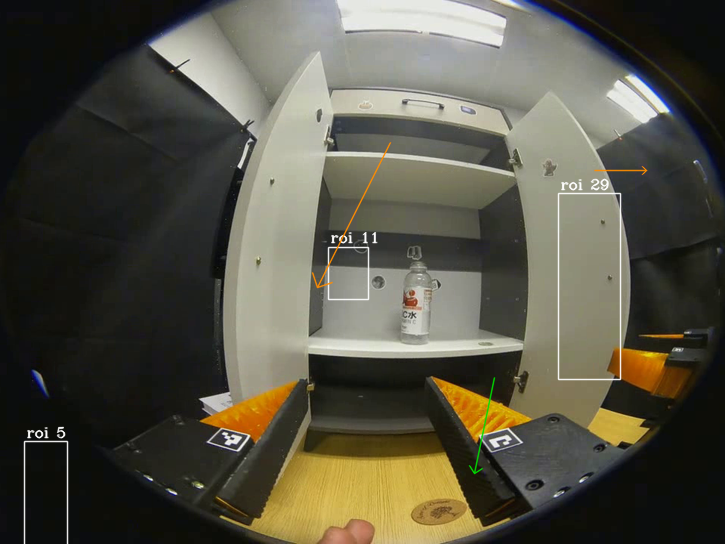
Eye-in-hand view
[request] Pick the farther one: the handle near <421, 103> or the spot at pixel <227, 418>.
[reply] the handle near <421, 103>
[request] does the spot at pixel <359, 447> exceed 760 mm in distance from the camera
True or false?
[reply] false
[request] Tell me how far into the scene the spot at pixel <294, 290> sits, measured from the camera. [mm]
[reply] approx. 330 mm
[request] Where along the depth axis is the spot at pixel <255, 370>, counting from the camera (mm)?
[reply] approx. 196 mm
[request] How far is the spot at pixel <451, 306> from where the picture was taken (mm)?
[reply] approx. 674 mm
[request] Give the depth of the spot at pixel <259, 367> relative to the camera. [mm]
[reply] approx. 206 mm
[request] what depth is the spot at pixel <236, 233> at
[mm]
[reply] approx. 178 mm
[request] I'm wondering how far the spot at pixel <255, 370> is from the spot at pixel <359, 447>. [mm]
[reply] approx. 477 mm
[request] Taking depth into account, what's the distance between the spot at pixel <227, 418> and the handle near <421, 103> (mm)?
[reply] approx. 732 mm
